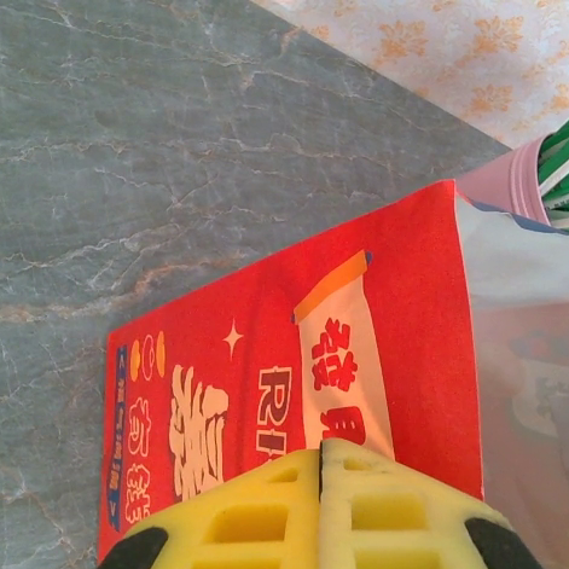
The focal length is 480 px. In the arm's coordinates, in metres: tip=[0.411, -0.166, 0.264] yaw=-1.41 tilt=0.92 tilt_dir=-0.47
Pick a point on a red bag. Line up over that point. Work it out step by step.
Red bag: pixel (337, 337)
Going straight down, the gripper lands at: (80, 430)
Error right in the picture ≈ 0.011 m
Error up in the picture ≈ 0.028 m
Picture right, in the arm's axes = (cos(yaw), sin(yaw)) = (cos(-1.41), sin(-1.41)) = (0.160, -0.987)
Picture up, in the arm's axes = (-sin(yaw), cos(yaw)) = (0.987, 0.160)
Move = error right × picture right + error up × picture up = 0.011 × (0.160, -0.987) + 0.028 × (0.987, 0.160) = (0.029, -0.006) m
Goal = tip + move = (0.411, -0.166) + (0.029, -0.006) = (0.440, -0.172) m
Length of the move = √(0.029² + (-0.006)²) = 0.030 m
Lined up to begin with (within 0.02 m)? 0.030 ≥ 0.02, so no
